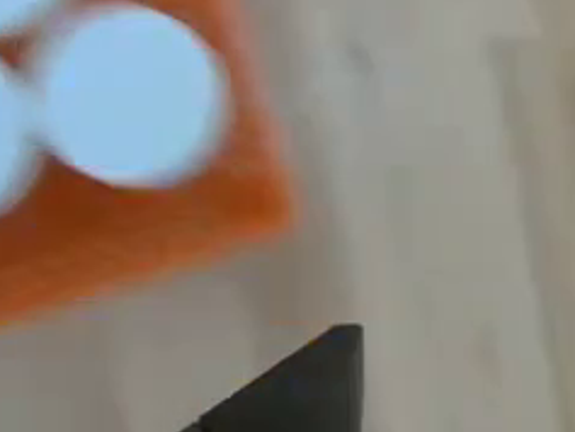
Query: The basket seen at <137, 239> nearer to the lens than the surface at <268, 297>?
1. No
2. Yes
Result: 2. Yes
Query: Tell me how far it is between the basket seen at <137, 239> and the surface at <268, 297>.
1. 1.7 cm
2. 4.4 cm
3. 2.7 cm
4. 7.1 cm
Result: 4. 7.1 cm
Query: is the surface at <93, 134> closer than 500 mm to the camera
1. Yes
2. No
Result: 1. Yes
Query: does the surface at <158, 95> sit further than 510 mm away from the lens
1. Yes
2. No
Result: 2. No
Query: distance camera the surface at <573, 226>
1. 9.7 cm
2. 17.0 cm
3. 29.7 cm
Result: 3. 29.7 cm
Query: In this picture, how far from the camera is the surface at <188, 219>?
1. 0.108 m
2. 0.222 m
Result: 2. 0.222 m
